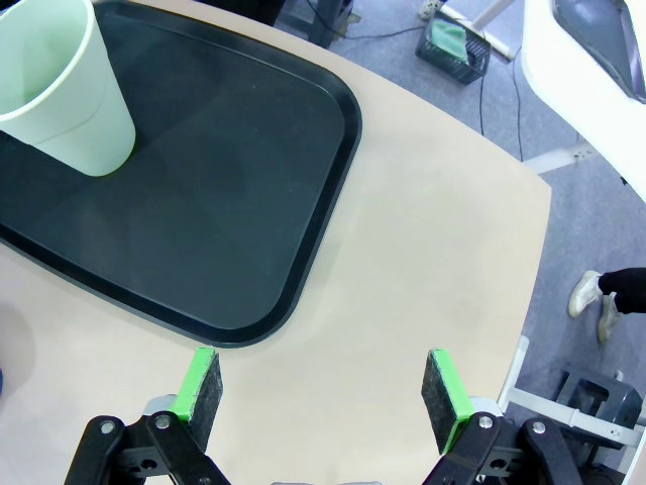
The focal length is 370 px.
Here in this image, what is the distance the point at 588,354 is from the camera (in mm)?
1508

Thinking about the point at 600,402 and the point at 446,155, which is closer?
the point at 446,155

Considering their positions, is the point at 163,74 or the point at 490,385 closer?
the point at 163,74

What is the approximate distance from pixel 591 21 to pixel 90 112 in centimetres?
76.5

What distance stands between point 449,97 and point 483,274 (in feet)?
4.297

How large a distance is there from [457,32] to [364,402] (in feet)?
5.225

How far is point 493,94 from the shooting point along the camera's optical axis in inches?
57.98

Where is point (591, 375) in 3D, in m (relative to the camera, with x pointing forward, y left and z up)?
(1.286, -1.235, -0.568)

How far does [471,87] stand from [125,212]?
5.265 ft

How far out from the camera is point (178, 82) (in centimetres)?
29.4

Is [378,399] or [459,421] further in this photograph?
[378,399]

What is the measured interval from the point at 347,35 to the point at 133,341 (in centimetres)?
144.7

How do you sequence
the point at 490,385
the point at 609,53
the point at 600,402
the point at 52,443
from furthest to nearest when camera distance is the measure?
1. the point at 600,402
2. the point at 609,53
3. the point at 490,385
4. the point at 52,443

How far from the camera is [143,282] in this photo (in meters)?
0.280

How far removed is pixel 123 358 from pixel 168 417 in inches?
9.03

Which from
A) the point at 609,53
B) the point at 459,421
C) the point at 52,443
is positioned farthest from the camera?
the point at 609,53

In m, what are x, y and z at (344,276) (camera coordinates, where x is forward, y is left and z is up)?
(0.326, -0.018, -0.022)

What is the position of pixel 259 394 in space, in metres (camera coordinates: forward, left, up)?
(0.302, 0.057, -0.126)

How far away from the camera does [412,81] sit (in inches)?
54.12

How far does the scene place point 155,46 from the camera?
0.290 m

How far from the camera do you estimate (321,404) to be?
0.314 m

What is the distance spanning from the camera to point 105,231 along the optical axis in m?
0.273

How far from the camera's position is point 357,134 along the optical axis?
0.319 m
